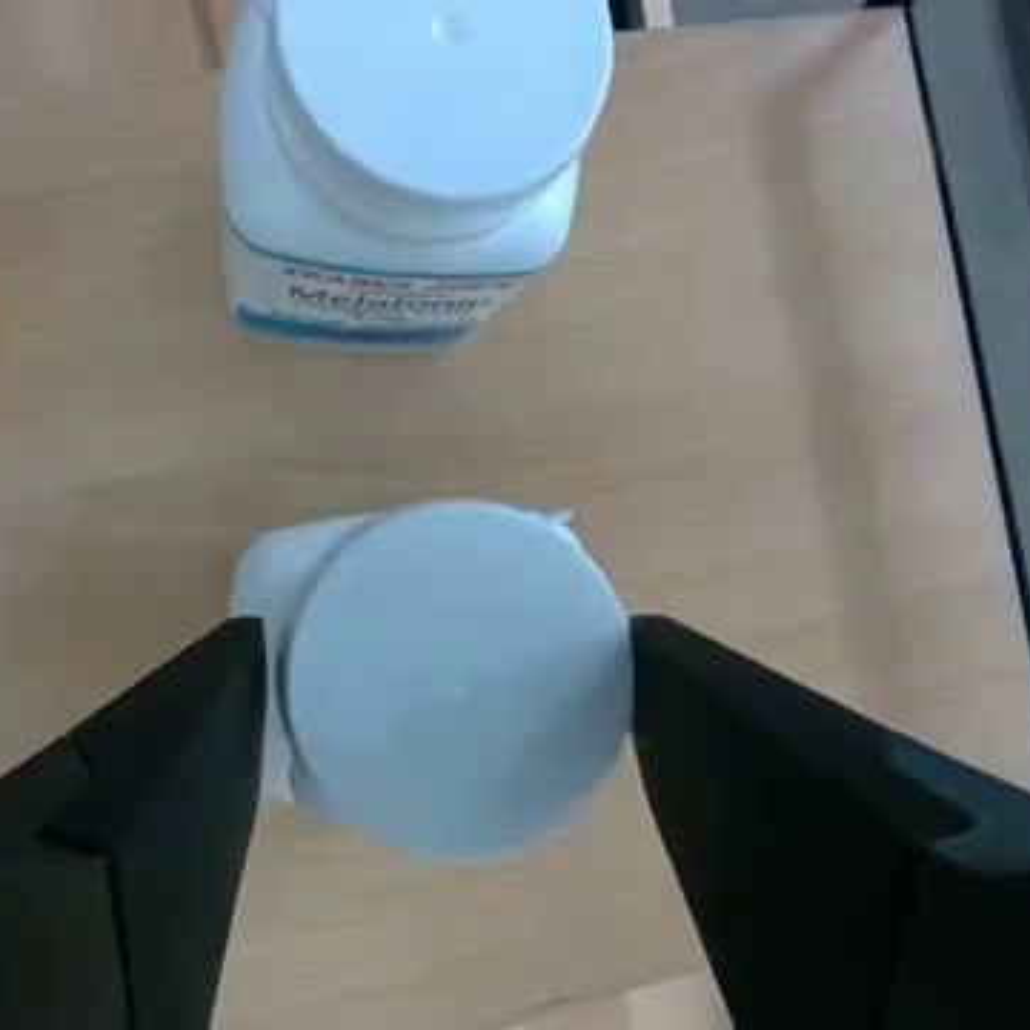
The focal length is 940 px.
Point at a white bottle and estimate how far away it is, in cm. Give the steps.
Pixel: (447, 682)
Edges: (411, 508), (473, 860)
Size in pixels = sqrt((473 - 411)**2 + (860 - 508)**2) = 357 px
True size ~ 3.8 cm
Distance from the camera = focal length * true size / size in pixels = 940 * 3.8 / 357 = 10.0 cm
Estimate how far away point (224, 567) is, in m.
0.180
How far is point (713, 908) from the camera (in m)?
0.087
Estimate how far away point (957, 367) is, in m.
0.210
